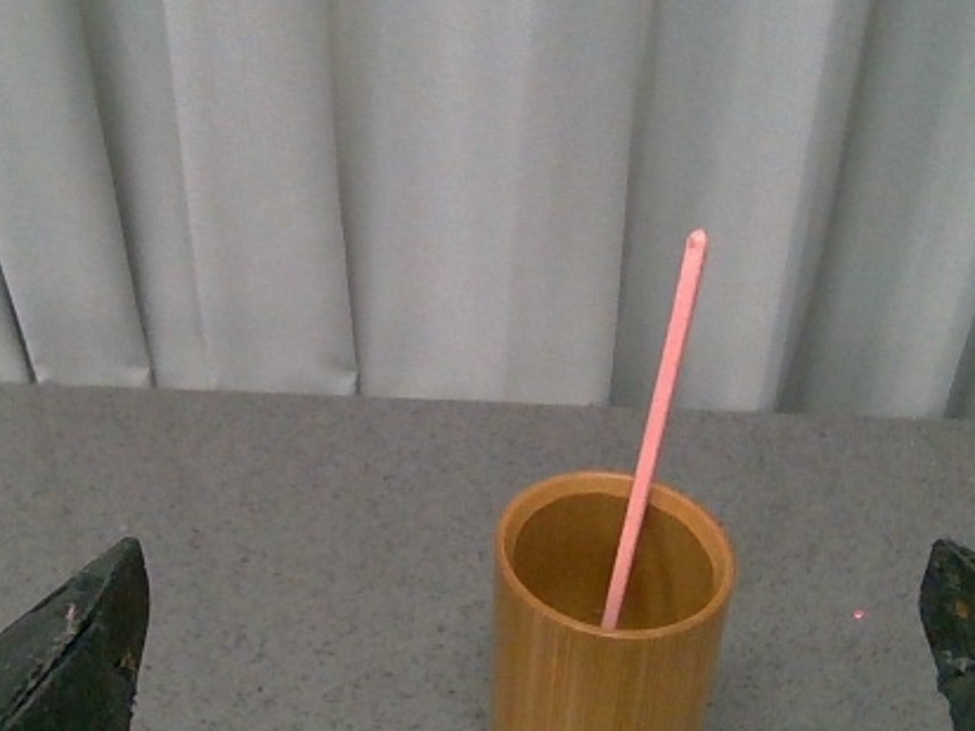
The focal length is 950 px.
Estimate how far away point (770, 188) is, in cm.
55.5
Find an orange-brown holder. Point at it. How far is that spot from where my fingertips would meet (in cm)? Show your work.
Where the fingertips would meet: pixel (512, 563), depth ≈ 10.0 cm
Orange-brown holder: pixel (609, 696), depth ≈ 30.9 cm
Ahead = object depth - fingertip depth = 30.9 - 10.0 = 20.9 cm
Right of the fingertips ≈ 4.8 cm
Down from the fingertips ≈ 9.1 cm
Distance = √(ahead² + right² + down²) = √(20.9² + 4.8² + 9.1²) = 23.3 cm
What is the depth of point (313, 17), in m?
0.518
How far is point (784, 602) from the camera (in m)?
0.479
